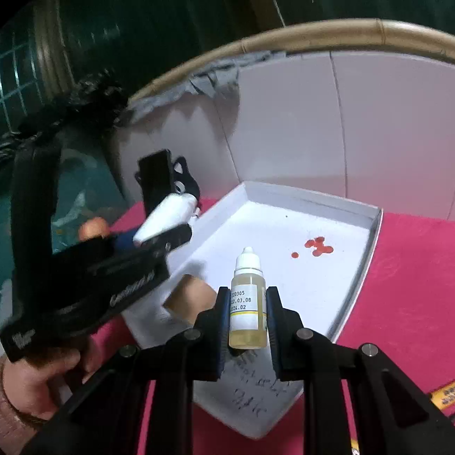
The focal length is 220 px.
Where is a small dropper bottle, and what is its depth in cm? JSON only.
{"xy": [248, 305], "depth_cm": 10.2}
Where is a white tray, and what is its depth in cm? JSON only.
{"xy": [271, 218], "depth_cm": 35.6}
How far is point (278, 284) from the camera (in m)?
0.26
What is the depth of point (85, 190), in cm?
41.8
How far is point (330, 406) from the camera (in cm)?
4.0
